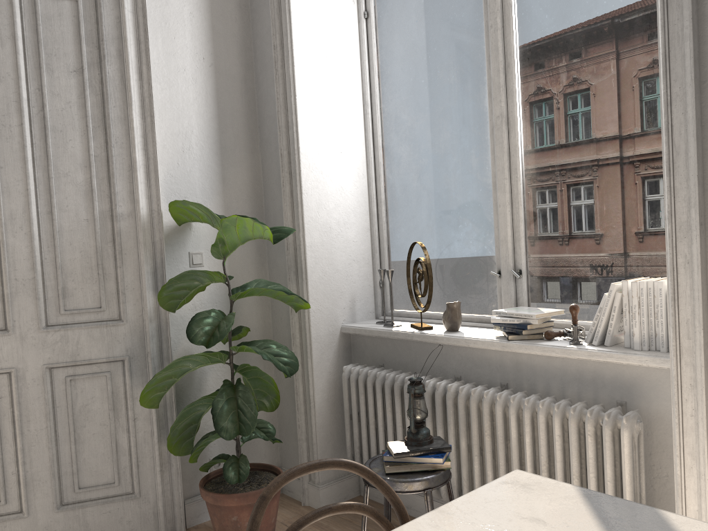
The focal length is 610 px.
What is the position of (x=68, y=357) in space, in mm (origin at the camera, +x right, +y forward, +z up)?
(-1340, 2881, -406)

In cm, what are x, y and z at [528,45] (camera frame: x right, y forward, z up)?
(76, 267, 98)

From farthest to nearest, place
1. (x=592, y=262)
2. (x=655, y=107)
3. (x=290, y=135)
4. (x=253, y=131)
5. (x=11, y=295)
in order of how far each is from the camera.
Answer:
(x=253, y=131)
(x=290, y=135)
(x=11, y=295)
(x=592, y=262)
(x=655, y=107)

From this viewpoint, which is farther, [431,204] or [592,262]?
[431,204]

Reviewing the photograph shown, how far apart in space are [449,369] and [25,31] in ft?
8.17

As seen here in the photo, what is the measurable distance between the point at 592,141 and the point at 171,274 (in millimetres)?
2037

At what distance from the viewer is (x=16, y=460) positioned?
284cm

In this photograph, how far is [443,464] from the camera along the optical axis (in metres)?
2.27

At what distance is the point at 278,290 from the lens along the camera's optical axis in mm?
2821

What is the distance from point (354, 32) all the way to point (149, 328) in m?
1.92

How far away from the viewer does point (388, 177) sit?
11.1ft

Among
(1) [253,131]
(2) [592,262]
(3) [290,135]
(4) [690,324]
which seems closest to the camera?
(4) [690,324]

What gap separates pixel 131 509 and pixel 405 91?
2.52 m

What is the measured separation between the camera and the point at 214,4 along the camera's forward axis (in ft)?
10.6

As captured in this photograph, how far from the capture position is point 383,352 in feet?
10.4

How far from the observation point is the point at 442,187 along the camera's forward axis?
10.2 feet

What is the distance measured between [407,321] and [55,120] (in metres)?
1.98

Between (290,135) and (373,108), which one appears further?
(373,108)

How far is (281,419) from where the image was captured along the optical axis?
344cm

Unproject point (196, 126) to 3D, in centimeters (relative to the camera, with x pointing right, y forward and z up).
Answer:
(-81, 315, 74)

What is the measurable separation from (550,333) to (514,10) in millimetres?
1428

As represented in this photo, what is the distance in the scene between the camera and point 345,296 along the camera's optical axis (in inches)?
131

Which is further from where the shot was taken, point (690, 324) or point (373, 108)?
point (373, 108)
